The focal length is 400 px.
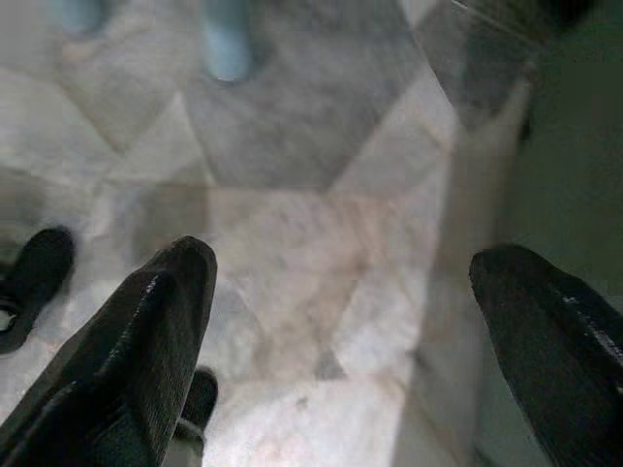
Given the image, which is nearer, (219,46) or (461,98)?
(219,46)

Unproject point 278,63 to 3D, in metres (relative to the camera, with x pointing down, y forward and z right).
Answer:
(-0.283, 0.681, -0.059)

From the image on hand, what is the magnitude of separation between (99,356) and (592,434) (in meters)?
0.077

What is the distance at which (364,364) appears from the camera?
0.665 m

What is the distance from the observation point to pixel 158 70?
64.7 centimetres

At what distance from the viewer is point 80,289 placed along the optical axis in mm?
601

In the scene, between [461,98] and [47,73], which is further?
[461,98]

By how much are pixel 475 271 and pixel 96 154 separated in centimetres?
65.8

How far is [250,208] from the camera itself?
2.137ft

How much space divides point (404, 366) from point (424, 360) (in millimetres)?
39

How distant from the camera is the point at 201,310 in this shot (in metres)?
0.090

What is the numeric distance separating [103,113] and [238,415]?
526 millimetres

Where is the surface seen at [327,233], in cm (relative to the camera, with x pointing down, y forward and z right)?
(1.1, 67.2, 2.5)

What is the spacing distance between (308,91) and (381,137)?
0.152 metres

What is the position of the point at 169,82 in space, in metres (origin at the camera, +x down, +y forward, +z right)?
(-0.240, 0.649, -0.236)

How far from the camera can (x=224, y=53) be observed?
0.604 metres

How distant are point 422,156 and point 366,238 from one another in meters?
0.192

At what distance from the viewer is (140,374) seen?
0.198 feet

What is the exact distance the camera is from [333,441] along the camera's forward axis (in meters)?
0.644

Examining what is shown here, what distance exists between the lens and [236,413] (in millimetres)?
616
